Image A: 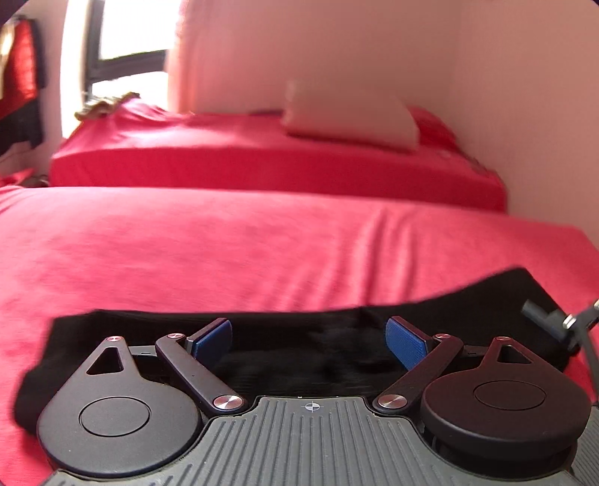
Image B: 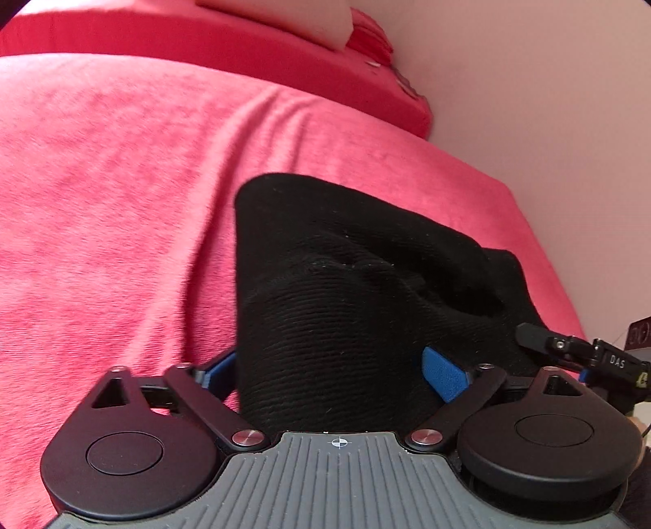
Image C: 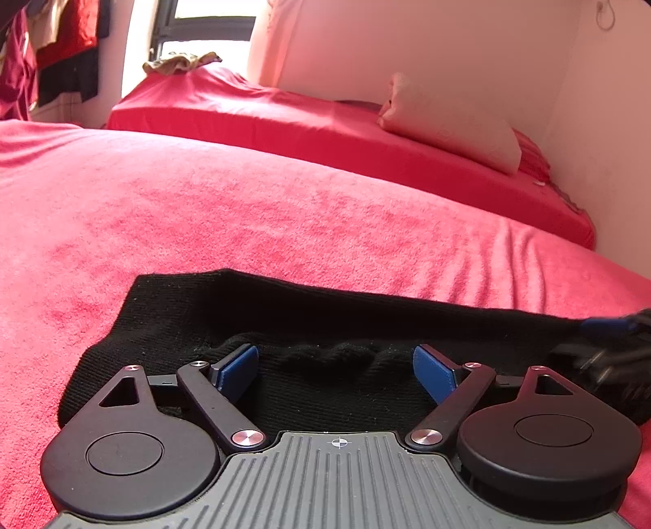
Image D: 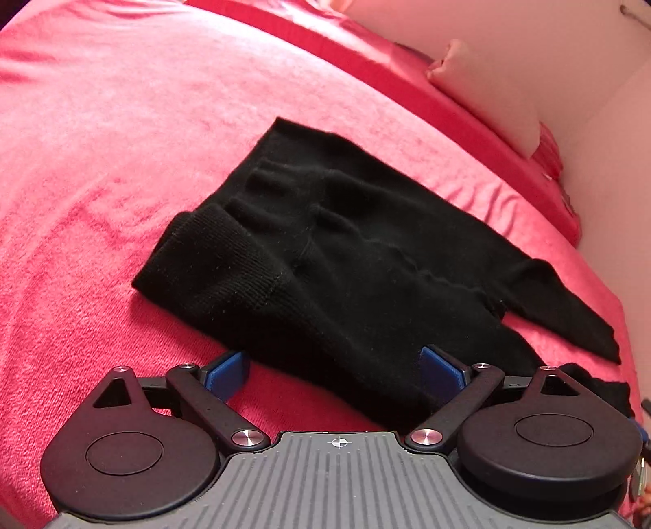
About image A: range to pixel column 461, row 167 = 96.7 cm.
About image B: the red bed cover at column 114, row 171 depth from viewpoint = 16.4 cm.
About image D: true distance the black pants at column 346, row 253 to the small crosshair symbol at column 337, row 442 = 16.7 cm.
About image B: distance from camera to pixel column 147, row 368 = 12.2 cm.
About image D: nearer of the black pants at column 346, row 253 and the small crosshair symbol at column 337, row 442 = The small crosshair symbol.
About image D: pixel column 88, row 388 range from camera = 10.0 cm.
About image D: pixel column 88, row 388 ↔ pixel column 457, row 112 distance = 108.0 cm.
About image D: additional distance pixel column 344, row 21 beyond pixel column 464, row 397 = 85.6 cm.
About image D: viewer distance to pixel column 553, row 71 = 104.1 cm.
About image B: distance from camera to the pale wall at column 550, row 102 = 67.9 cm.
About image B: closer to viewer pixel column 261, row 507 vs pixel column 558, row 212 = Pixel column 261, row 507.
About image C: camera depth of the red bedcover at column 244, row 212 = 28.6 cm.
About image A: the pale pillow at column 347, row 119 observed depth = 87.8 cm.
